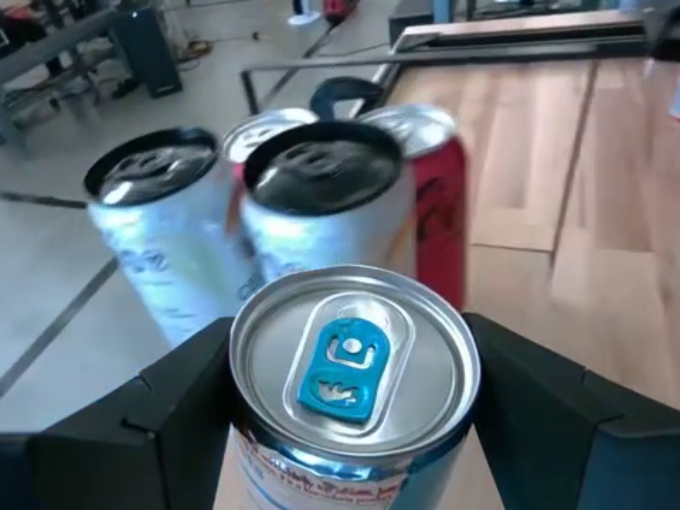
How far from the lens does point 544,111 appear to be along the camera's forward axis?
0.55m

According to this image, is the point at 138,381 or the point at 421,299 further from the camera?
the point at 421,299

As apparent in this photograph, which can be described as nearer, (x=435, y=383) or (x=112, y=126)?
(x=435, y=383)

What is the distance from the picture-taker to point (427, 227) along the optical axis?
0.724 feet

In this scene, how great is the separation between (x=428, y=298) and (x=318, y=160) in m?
0.07

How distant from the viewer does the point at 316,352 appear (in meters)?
0.09

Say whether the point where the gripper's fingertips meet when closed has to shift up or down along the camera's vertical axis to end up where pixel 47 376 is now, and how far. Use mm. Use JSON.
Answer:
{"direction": "down", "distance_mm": 392}

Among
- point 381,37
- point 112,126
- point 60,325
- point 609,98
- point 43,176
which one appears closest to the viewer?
point 609,98

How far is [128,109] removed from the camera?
3.20 metres

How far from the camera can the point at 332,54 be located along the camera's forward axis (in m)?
3.25

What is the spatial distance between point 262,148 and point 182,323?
8.4 cm

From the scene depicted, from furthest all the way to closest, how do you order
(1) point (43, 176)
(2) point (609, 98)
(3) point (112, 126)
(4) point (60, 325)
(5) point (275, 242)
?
(3) point (112, 126) > (1) point (43, 176) > (4) point (60, 325) > (2) point (609, 98) > (5) point (275, 242)

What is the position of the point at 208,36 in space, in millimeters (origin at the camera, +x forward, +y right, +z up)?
(4105, -1197, 1997)

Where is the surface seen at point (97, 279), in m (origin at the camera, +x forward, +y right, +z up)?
(1.829, -1.009, -0.102)

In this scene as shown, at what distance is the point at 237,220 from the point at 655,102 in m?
0.54

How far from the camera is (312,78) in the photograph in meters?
3.04

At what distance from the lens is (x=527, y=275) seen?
1.011ft

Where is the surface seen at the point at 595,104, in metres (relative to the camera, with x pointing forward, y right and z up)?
(0.542, 0.290, 0.172)

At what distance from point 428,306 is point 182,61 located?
4175 millimetres

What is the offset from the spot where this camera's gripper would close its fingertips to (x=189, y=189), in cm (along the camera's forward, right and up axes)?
(4.7, -5.5, 4.3)

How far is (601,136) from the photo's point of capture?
0.49 metres

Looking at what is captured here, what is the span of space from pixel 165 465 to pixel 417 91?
65.0 cm

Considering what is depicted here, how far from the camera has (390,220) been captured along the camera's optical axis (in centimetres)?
14.1

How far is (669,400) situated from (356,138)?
255mm

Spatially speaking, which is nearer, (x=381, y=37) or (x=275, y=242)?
(x=275, y=242)

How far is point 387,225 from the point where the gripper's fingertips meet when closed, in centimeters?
4.5

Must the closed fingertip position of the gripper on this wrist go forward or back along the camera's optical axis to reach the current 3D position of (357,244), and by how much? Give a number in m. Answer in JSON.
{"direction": "forward", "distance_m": 0.030}
